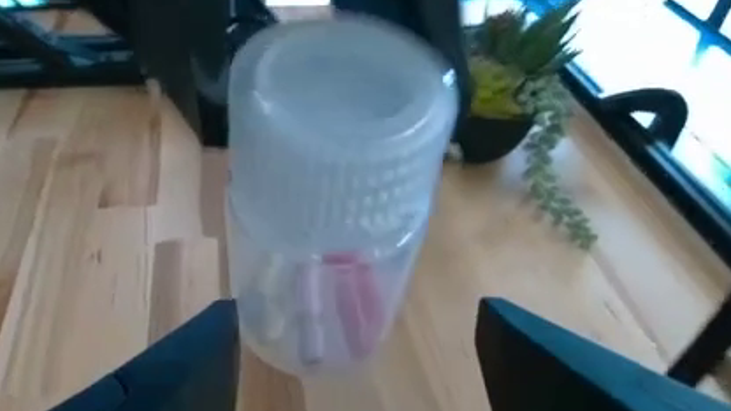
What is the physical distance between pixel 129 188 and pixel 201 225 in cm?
7.3

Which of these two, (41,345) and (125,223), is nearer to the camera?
(41,345)

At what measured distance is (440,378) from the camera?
0.337m

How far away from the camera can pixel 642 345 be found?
374mm

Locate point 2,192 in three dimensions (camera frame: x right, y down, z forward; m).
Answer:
(-0.278, -0.010, 0.411)

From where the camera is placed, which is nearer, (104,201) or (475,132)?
(104,201)

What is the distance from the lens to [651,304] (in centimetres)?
40.1

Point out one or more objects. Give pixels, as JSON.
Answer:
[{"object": "bottle", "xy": [336, 171]}]

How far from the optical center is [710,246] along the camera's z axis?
45.2 cm

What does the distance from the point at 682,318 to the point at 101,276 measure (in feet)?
1.272

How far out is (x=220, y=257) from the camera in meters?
0.388

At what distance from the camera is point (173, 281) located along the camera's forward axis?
1.204 feet

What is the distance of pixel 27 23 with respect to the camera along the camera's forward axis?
0.491m

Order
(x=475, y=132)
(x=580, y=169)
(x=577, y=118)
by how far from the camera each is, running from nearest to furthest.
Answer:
1. (x=475, y=132)
2. (x=580, y=169)
3. (x=577, y=118)

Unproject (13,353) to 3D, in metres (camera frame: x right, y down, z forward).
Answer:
(-0.206, 0.087, 0.312)

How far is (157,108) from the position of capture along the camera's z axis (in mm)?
518

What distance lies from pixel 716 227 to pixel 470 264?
19.6cm

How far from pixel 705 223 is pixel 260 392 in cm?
36.3
